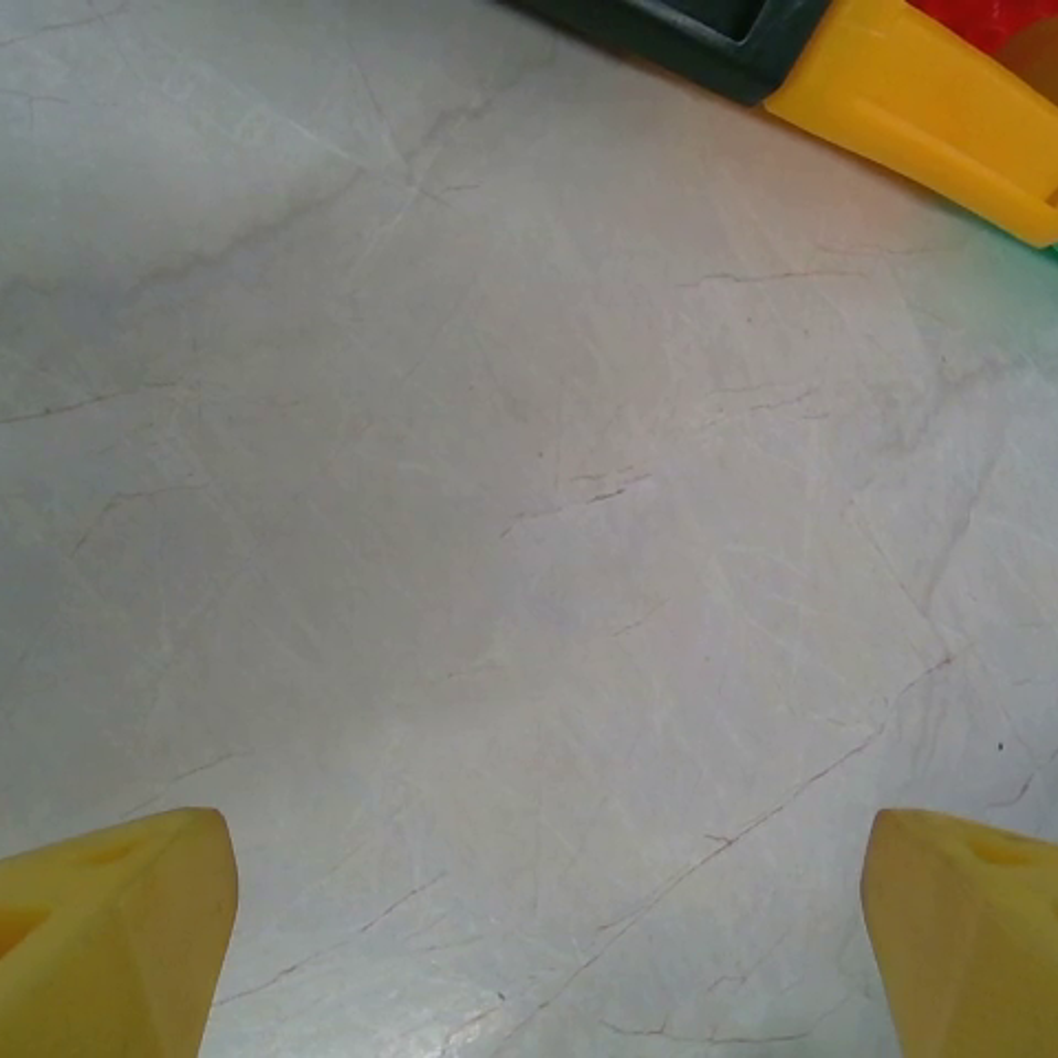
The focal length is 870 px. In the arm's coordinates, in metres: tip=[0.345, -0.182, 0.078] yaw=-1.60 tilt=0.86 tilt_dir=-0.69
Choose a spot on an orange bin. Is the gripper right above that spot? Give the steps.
Orange bin: at (1028, 131)
Where the gripper would land: (337, 805)
Error right in the image ≈ 0.151 m
Error up in the image ≈ 0.153 m
Image right, in the arm's axes = (cos(yaw), sin(yaw)) = (cos(-1.60), sin(-1.60)) = (-0.029, -1.000)
Image up, in the arm's axes = (-sin(yaw), cos(yaw)) = (1.000, -0.029)
Move = error right × image right + error up × image up = 0.151 × (-0.029, -1.000) + 0.153 × (1.000, -0.029) = (0.149, -0.155) m
Target = tip + move = (0.345, -0.182) + (0.149, -0.155) = (0.494, -0.337) m
Distance to move = √(0.149² + (-0.155)²) = 0.215 m
Lined up (within 0.02 m)? 0.215 ≥ 0.02, so no
